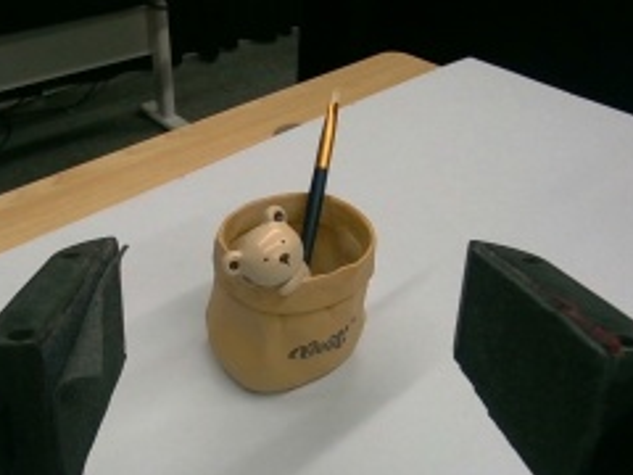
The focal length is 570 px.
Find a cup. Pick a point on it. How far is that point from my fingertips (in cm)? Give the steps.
Where the fingertips would meet: at (284, 291), depth ≈ 11.4 cm
Cup: at (283, 325), depth ≈ 26.6 cm
Forward = object depth - fingertip depth = 26.6 - 11.4 = 15.2 cm
Right of the fingertips ≈ 1.3 cm
Down from the fingertips ≈ 2.6 cm
Distance = √(forward² + right² + down²) = √(15.2² + 1.3² + 2.6²) = 15.5 cm
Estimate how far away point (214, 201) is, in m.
0.431
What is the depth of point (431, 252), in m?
0.387
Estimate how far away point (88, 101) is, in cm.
210.1
